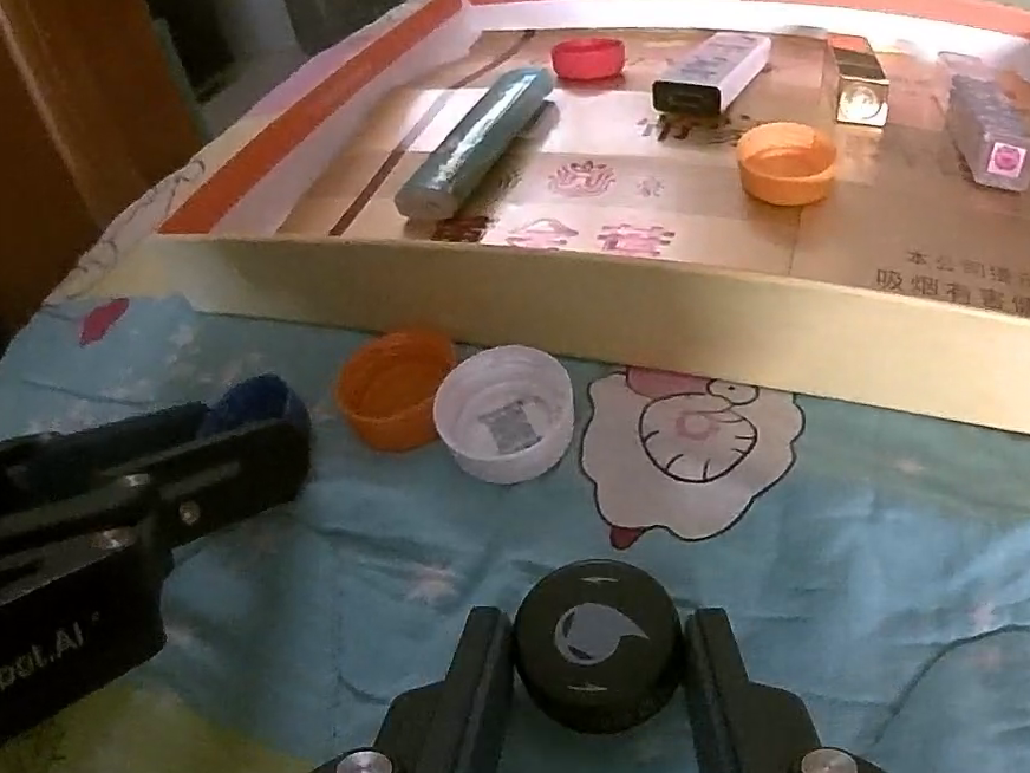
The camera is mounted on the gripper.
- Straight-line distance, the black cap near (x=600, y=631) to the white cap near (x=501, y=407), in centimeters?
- They're about 6.1 centimeters apart.
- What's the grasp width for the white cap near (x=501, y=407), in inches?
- Maybe 1.2 inches.
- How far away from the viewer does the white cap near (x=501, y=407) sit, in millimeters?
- The camera is 160 millimeters from the white cap near (x=501, y=407).
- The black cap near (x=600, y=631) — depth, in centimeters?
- 11.8 centimeters from the camera.
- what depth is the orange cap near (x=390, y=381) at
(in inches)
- 6.7 inches from the camera.
